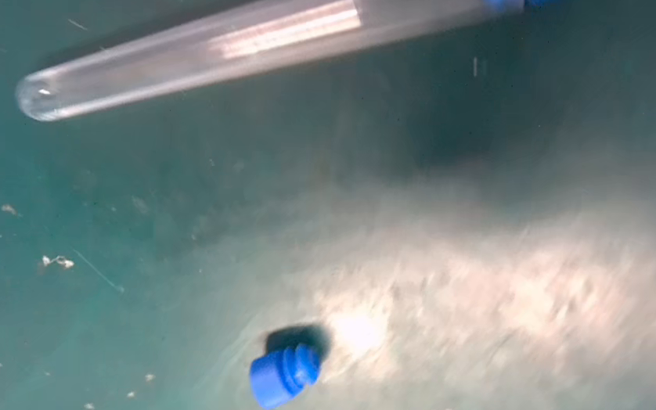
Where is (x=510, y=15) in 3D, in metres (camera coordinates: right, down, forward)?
(0.047, -0.045, 0.135)

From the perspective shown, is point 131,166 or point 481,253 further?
point 131,166

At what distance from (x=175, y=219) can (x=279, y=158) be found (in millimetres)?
42

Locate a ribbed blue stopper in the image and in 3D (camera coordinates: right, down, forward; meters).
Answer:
(283,375), at (-0.013, 0.049, 0.161)

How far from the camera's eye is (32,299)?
199 mm

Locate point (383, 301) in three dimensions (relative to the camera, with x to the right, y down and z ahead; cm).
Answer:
(1.8, 2.8, 16.2)

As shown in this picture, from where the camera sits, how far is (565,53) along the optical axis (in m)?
0.133

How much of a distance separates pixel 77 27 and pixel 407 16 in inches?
3.95

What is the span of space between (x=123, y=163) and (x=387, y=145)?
86 millimetres

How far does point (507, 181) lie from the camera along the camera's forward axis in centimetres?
14.4

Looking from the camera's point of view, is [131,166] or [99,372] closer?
[131,166]

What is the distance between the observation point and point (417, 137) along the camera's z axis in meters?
0.148

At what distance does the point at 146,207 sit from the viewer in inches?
6.94

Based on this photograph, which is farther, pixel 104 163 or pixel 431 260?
pixel 104 163

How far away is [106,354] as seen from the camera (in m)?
0.196

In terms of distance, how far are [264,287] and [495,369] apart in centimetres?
7.7

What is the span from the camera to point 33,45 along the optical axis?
0.173 m

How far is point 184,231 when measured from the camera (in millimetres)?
175
